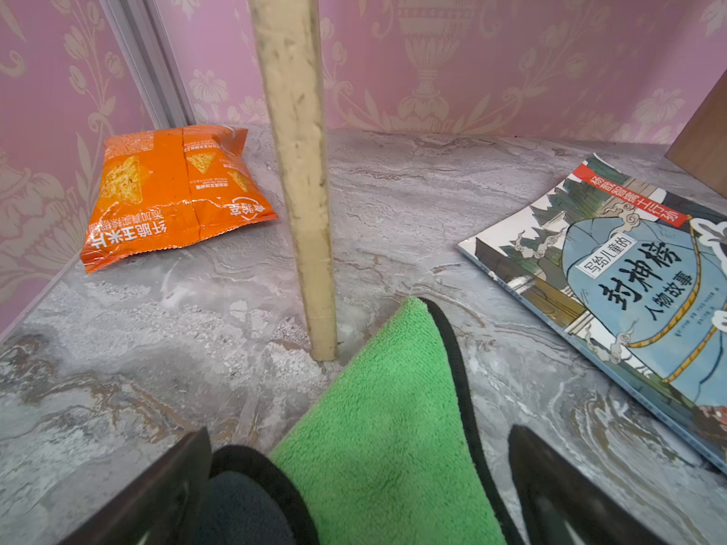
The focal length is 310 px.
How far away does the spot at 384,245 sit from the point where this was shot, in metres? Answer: Roughly 0.244 metres.
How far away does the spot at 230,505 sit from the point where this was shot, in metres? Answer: Roughly 0.118 metres.
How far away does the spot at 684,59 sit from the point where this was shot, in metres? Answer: Roughly 0.339 metres.
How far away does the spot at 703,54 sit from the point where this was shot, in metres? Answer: Roughly 0.336 metres.
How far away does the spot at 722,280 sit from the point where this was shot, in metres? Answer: Roughly 0.209 metres.
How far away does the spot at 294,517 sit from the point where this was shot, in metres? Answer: Roughly 0.118 metres.
